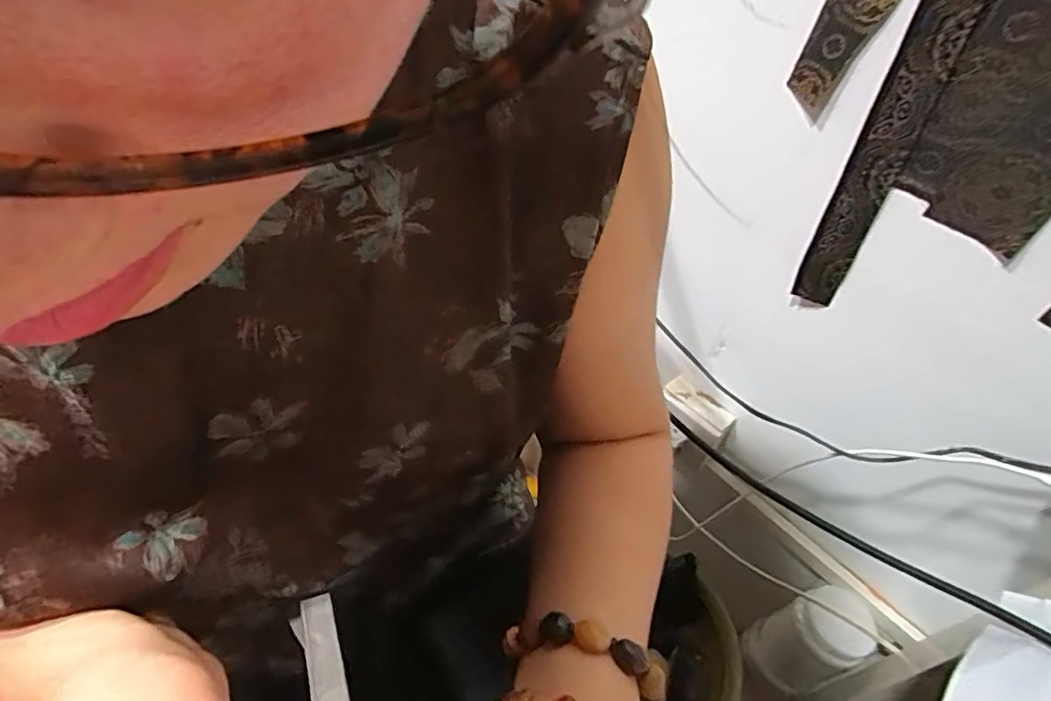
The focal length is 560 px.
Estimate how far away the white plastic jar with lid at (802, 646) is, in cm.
64.5
